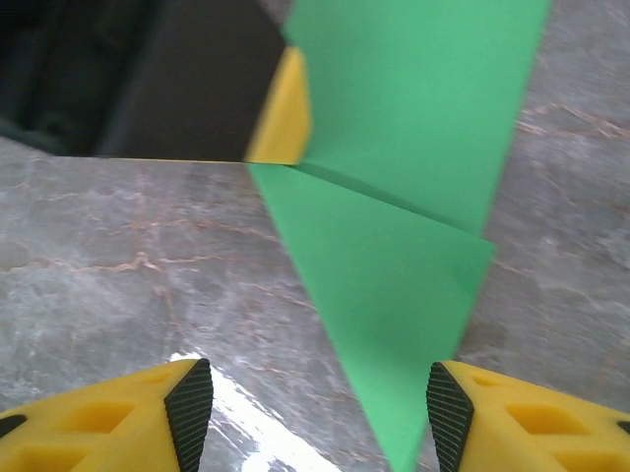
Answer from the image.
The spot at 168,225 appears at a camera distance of 17 centimetres.
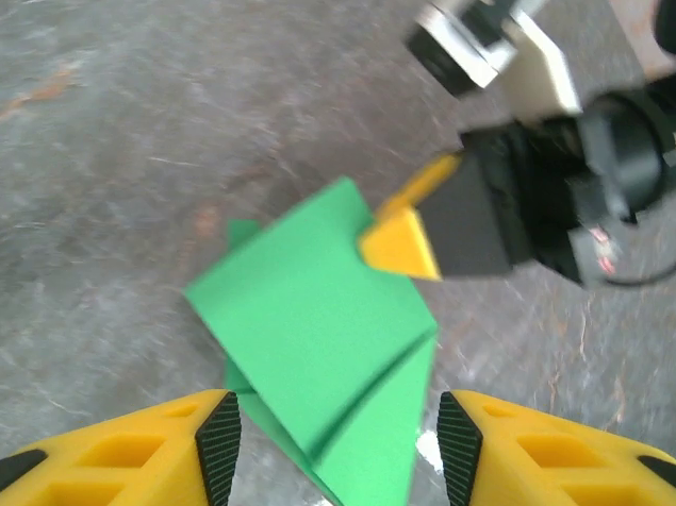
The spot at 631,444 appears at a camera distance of 7 centimetres.
